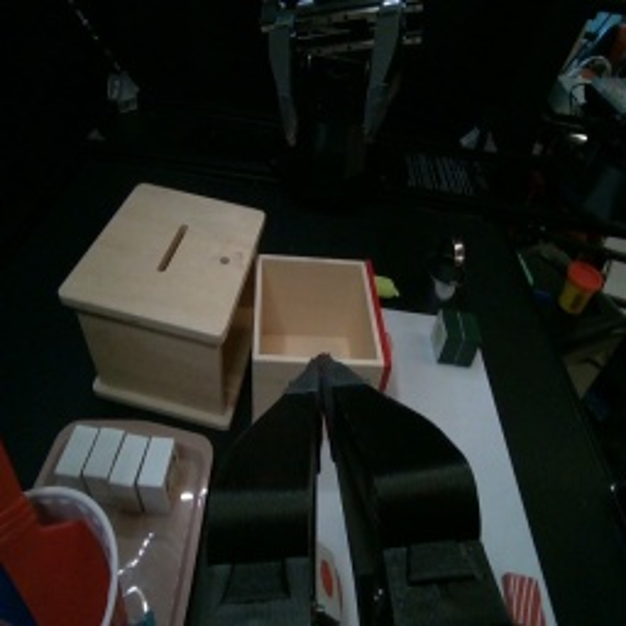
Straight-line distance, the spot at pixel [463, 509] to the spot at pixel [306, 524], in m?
0.03 meters.
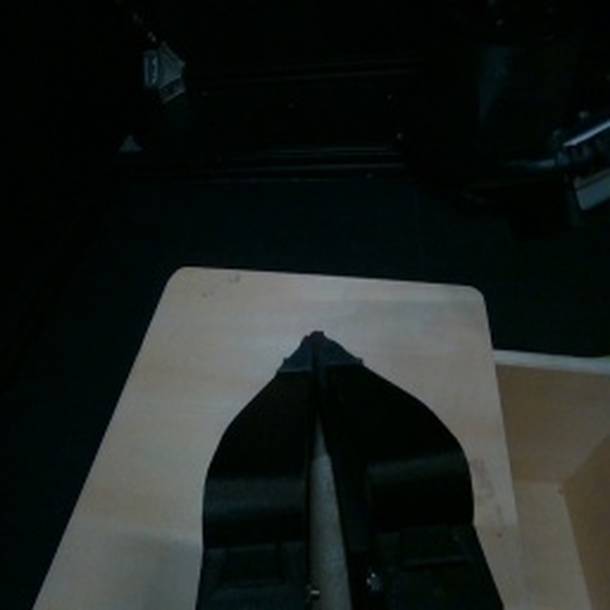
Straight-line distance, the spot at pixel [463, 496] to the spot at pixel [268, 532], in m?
0.04 meters.
